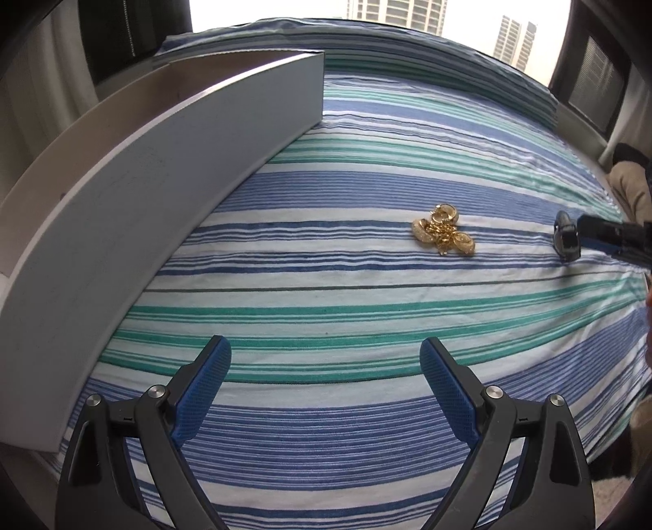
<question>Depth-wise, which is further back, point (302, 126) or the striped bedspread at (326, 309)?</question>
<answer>Point (302, 126).</answer>
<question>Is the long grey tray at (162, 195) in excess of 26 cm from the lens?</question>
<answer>No.</answer>
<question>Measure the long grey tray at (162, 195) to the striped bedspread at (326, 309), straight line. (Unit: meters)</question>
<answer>Roughly 0.138 m.</answer>
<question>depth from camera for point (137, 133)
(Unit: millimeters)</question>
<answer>Roughly 104 mm.</answer>
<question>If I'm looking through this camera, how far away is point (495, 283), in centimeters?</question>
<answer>Roughly 17.3 cm.</answer>
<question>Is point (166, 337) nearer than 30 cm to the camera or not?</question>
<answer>Yes.</answer>
